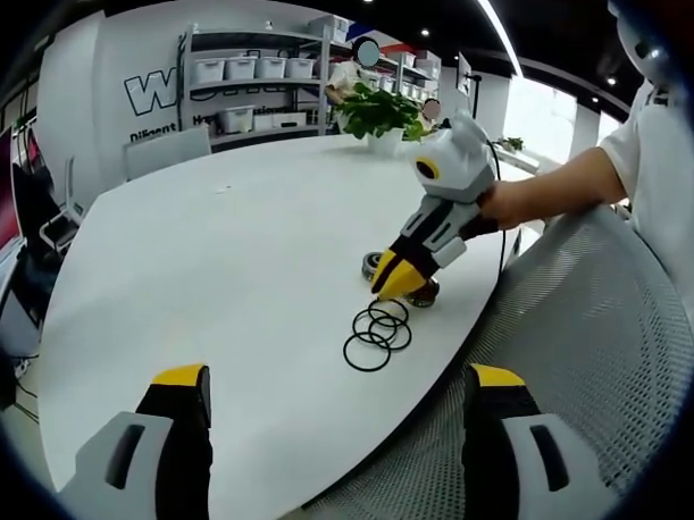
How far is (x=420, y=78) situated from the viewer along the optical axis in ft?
11.29

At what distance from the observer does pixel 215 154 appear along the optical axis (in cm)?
90.4

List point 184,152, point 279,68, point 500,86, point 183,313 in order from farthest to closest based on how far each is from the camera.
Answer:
point 500,86
point 279,68
point 184,152
point 183,313

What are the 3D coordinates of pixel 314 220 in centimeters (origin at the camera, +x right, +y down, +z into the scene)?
(-5.7, -6.8, 41.0)

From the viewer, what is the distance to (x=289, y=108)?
8.235 feet

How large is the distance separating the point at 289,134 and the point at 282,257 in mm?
2781

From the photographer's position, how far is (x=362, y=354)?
21.0 centimetres

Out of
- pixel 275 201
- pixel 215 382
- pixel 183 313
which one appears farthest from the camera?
pixel 275 201

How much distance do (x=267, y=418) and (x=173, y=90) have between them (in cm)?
279.2

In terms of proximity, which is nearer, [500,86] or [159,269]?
[159,269]

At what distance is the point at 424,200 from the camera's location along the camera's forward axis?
10.57 inches

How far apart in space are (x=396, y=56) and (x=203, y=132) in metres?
3.30

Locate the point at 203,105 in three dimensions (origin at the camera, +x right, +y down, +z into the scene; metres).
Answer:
(-1.507, -1.629, 1.810)

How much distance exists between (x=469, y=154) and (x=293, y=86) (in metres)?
2.98

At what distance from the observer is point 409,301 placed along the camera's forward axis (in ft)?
0.87

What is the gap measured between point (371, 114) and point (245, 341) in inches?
34.85

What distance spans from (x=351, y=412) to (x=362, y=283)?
0.514 ft

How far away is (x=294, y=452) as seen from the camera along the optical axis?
5.22 inches

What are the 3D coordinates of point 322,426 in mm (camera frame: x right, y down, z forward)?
(-19, 128, 153)

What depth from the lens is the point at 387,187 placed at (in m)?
0.58

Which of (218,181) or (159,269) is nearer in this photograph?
(159,269)

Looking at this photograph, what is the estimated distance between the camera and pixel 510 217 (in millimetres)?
226

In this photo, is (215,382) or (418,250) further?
(418,250)
